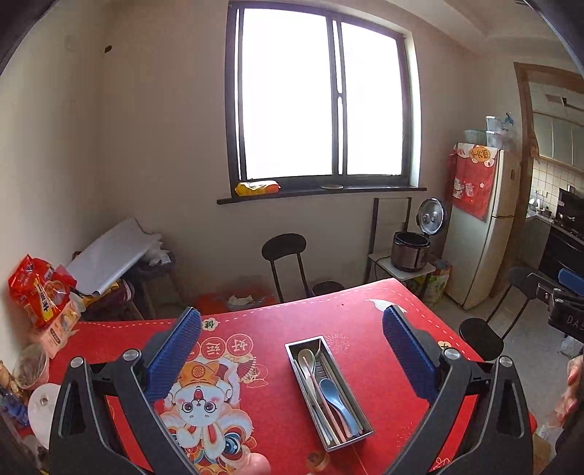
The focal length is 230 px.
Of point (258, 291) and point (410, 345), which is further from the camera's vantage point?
point (258, 291)

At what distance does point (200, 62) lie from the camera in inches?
34.79

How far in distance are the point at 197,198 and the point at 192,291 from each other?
59.8cm

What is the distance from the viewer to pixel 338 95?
124.8cm

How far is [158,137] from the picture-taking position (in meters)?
0.992

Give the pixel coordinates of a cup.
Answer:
(31, 367)

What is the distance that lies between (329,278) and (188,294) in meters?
1.001

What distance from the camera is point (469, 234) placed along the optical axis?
138.9 cm

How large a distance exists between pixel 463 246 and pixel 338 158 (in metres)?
1.262

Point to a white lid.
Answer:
(42, 406)

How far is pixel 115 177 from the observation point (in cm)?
97.8

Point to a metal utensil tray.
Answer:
[361,433]

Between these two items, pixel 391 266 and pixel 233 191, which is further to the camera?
pixel 391 266

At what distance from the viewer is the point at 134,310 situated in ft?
2.769

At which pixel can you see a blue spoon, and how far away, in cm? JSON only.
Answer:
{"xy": [333, 396], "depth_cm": 38.2}

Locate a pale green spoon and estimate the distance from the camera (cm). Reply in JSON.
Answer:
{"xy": [306, 356], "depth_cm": 48.5}

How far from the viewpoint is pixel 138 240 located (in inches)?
41.45

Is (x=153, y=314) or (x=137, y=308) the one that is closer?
(x=137, y=308)

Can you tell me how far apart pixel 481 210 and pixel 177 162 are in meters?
2.077

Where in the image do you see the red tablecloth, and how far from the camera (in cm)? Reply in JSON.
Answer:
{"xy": [262, 325], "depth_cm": 61.7}

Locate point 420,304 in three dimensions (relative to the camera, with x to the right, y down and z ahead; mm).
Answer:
(437, 204, 646)

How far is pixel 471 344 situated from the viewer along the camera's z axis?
29.00 inches

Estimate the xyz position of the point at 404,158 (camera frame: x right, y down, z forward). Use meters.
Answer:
(0.943, -0.701, 1.592)
